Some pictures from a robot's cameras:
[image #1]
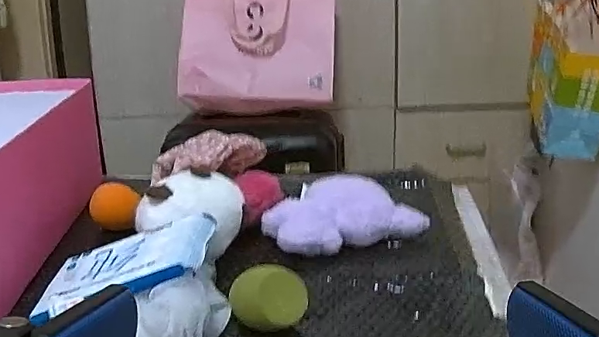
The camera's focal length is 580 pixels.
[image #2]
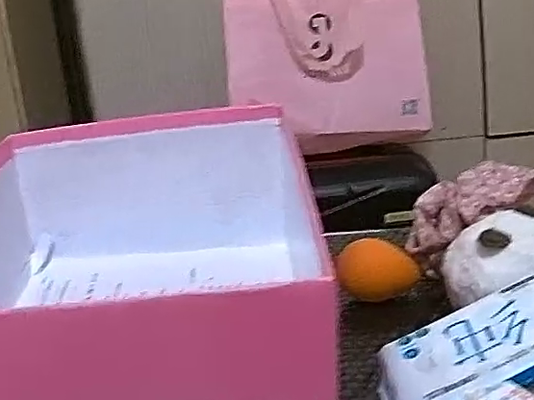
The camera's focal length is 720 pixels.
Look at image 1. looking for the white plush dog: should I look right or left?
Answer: Left.
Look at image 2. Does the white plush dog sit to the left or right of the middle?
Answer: Right.
